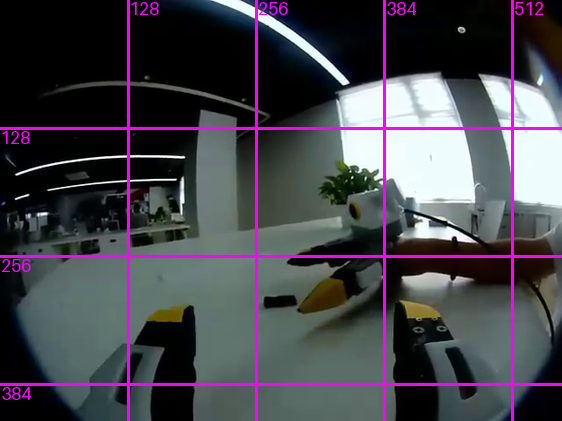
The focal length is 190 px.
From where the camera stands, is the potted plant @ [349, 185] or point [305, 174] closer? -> The potted plant @ [349, 185].
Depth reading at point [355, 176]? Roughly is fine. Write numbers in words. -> Three feet.
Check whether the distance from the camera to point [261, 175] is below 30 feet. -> Yes.
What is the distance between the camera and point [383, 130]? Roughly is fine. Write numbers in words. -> Seven feet.
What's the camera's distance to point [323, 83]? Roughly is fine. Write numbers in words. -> Eight feet.
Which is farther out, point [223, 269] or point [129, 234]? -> Point [129, 234].
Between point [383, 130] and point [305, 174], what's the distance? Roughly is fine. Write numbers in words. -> Four feet.
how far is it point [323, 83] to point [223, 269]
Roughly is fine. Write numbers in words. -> Ten feet.
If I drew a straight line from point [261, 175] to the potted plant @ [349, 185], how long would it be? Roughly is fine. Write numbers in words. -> Nine feet.
